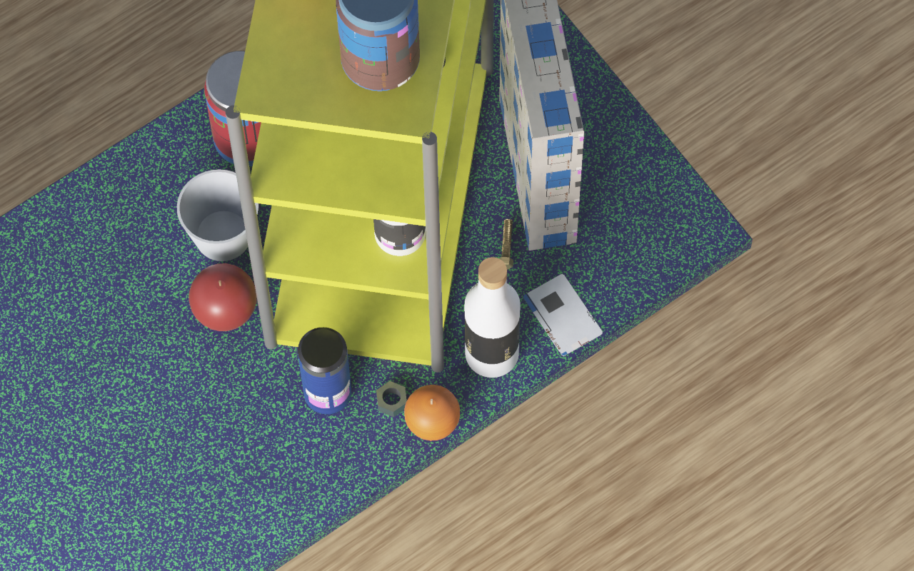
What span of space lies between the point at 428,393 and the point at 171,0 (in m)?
1.240

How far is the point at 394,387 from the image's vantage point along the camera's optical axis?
3.455 metres

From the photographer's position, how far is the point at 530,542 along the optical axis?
4.142 metres

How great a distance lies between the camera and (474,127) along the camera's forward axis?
3.584m

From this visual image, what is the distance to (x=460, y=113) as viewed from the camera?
338.0 centimetres

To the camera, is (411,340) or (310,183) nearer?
(310,183)

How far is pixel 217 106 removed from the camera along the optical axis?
3.461 metres

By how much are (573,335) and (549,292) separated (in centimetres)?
5.9

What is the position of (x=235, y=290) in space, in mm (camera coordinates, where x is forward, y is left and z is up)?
(3448, 245, -6)

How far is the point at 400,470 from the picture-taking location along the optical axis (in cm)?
343.5

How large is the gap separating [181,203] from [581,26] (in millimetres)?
1115

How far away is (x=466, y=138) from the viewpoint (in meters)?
3.578

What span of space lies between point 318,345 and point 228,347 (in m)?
0.180

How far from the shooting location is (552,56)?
3.309 metres

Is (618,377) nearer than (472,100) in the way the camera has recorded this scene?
No

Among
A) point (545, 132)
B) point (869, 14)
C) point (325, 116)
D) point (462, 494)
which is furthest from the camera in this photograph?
point (869, 14)

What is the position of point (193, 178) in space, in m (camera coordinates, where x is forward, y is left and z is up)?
(3.489, 0.294, 0.119)
